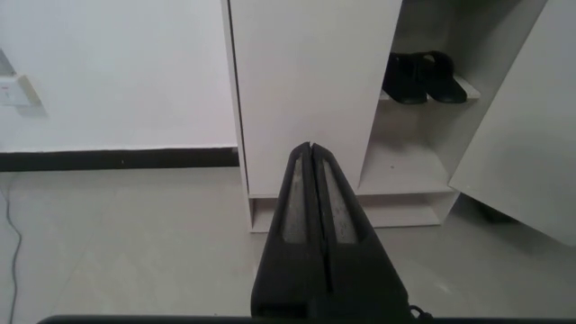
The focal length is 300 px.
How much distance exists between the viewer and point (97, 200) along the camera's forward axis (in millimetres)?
861

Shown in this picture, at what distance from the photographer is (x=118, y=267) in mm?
717

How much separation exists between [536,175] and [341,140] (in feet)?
1.290

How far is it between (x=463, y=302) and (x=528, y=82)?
49.3 centimetres

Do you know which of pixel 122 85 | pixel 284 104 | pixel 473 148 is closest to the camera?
pixel 284 104

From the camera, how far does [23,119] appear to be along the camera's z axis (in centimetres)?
82.5

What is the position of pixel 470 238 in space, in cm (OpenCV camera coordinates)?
(50.1, 19.9, 79.9)

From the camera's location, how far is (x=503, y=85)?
0.542m

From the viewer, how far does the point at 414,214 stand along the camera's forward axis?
0.829 m

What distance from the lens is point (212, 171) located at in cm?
94.3

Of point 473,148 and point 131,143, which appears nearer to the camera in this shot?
point 473,148

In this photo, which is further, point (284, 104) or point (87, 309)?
point (87, 309)

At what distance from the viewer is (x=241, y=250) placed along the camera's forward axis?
75.5 cm

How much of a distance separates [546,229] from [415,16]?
0.562m

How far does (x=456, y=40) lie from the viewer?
70.5 centimetres

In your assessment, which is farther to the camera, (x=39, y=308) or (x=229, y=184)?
(x=229, y=184)

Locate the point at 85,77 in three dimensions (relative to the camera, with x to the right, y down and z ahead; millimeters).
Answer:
(-520, -225, 761)

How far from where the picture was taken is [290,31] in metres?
0.444

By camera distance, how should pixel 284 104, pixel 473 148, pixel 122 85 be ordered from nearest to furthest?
pixel 284 104 < pixel 473 148 < pixel 122 85

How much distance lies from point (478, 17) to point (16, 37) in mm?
1042

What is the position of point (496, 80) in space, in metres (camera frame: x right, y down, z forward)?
(0.412, -0.166, 0.575)

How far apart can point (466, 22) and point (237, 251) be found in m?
0.769

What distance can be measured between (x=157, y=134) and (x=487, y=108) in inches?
33.37
